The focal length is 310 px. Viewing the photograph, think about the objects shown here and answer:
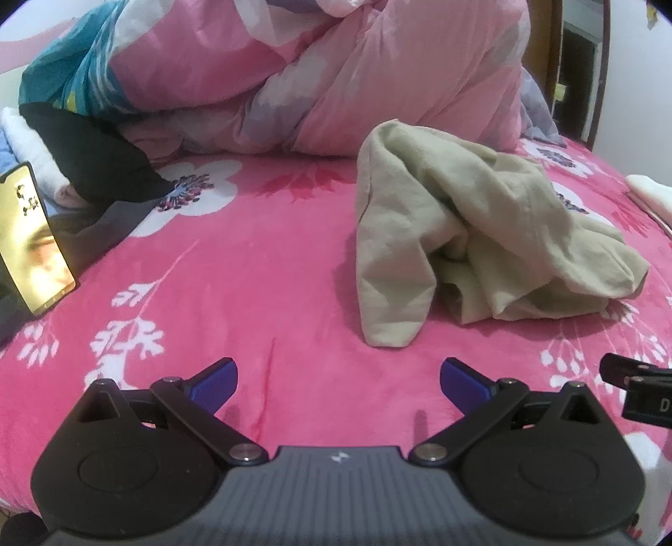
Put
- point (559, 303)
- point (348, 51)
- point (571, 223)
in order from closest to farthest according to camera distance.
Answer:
1. point (571, 223)
2. point (559, 303)
3. point (348, 51)

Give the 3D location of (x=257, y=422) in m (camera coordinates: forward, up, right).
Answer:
(0.166, -0.079, -0.046)

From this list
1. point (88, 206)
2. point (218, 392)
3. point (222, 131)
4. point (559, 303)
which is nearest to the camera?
point (218, 392)

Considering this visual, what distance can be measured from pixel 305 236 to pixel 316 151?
22.2 centimetres

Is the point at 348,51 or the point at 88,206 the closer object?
the point at 88,206

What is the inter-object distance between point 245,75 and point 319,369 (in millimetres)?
416

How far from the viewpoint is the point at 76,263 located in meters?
0.265

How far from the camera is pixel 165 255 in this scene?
298 millimetres

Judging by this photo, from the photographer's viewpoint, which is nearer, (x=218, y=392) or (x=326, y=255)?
(x=218, y=392)

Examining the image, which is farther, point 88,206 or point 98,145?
point 98,145

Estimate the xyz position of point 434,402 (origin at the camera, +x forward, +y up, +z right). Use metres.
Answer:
(0.176, -0.071, 0.060)

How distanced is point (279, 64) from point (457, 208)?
0.341 m

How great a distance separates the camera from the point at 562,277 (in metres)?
0.185

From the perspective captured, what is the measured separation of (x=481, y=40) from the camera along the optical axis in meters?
0.299

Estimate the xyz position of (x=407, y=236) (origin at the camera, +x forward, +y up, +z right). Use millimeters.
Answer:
(189, 31, 43)

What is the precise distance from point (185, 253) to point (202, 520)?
303 millimetres

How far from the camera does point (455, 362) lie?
0.431 feet

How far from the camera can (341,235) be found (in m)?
0.323

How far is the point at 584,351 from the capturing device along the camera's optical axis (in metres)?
0.195

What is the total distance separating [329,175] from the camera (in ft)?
1.471

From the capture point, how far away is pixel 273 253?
297 millimetres

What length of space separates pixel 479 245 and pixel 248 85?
39.9 centimetres

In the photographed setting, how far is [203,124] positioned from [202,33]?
0.184m
